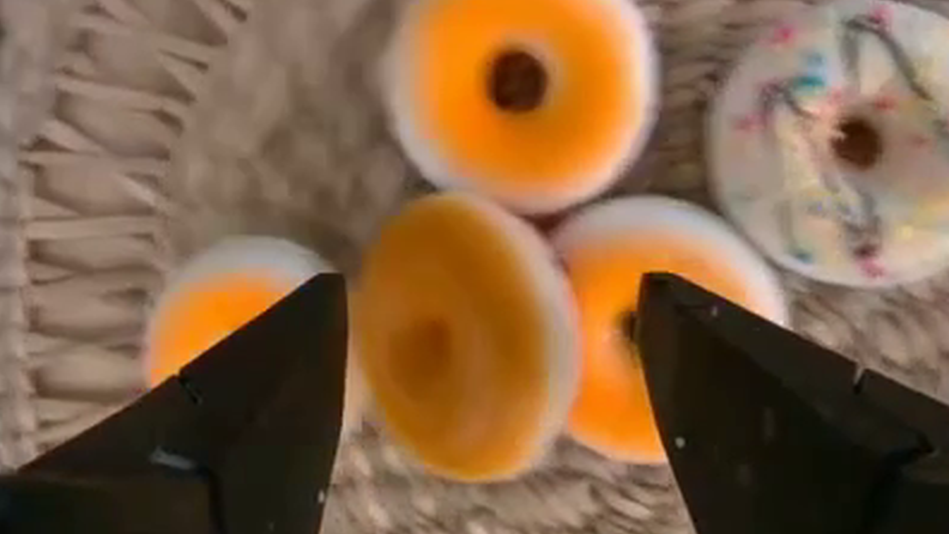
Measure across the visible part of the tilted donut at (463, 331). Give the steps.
True size ≈ 4.8 cm
Edge pixels: (463, 195), (463, 480)
Size in the image = 480 − 195 = 285 px
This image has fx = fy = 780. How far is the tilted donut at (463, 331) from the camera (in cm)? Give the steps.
Depth = focal length × true size / size in the image = 780 × 4.8 / 285 = 13.1 cm
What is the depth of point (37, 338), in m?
0.188
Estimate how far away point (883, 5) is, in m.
0.125
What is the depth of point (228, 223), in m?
0.174
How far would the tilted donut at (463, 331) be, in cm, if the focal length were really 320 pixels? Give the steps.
Depth = focal length × true size / size in the image = 320 × 4.8 / 285 = 5.4 cm
